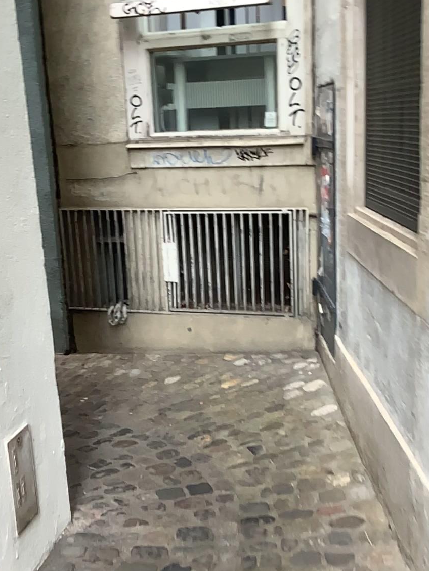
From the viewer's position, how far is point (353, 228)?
319 centimetres

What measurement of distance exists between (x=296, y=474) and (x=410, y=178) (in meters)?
1.22

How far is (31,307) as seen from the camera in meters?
2.52

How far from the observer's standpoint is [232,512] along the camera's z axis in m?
2.82

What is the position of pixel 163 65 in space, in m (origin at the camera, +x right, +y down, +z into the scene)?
(-0.29, -1.28, 4.75)

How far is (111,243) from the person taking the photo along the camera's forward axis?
484 cm

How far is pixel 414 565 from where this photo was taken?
2.31 metres

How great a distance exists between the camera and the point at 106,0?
172 inches

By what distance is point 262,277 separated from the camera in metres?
4.56

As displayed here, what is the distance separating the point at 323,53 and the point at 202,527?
2402 mm

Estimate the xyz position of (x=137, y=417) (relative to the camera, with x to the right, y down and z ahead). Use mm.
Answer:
(-364, 624, 3788)

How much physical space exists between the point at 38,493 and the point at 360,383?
1273 mm

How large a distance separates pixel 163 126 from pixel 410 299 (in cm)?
282

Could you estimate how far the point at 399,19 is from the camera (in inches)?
106

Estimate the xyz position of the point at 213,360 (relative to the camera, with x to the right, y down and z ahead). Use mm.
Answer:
(-7, 420, 4474)

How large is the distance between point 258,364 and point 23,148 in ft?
7.15

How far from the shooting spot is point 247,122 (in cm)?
477
